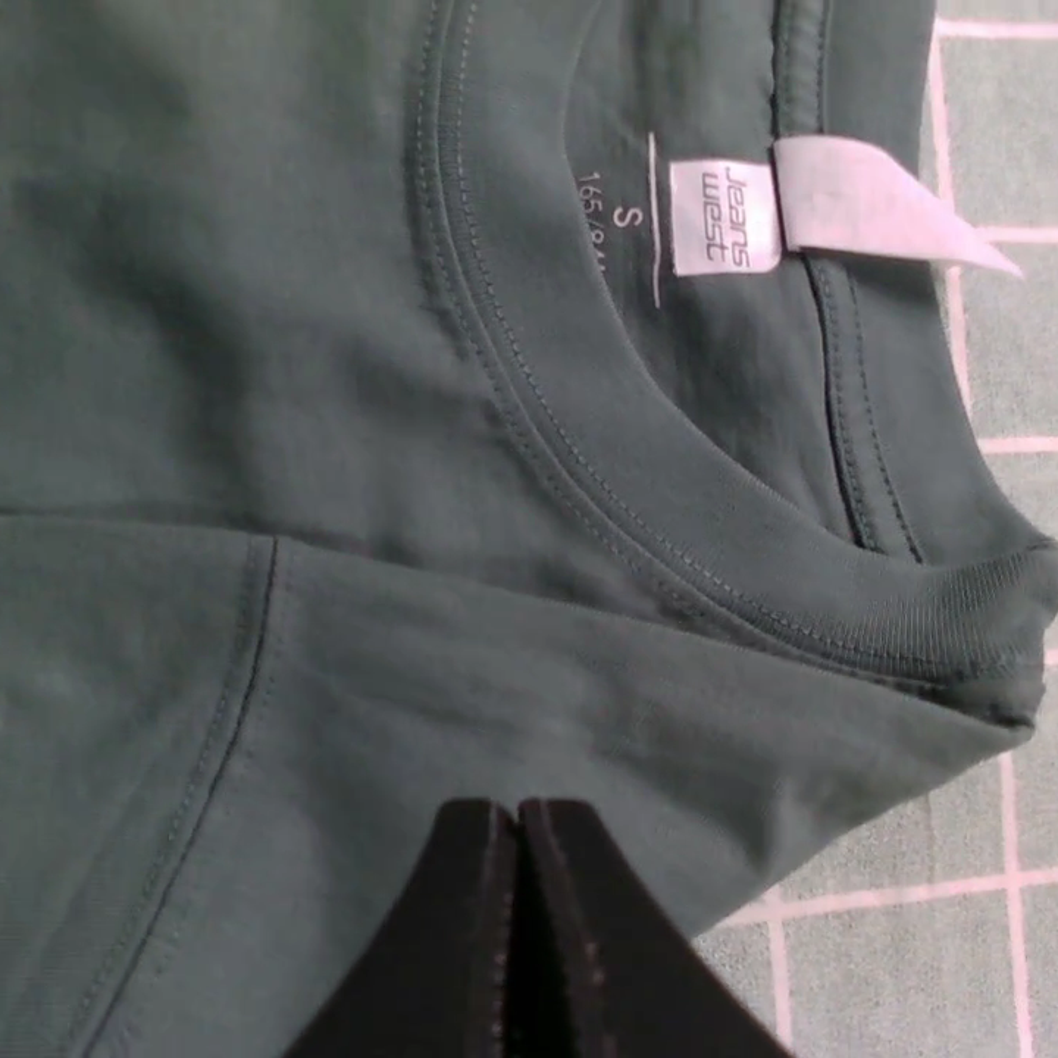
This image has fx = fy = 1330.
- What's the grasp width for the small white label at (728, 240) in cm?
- 1.9 centimetres.
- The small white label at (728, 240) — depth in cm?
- 23.5 centimetres.
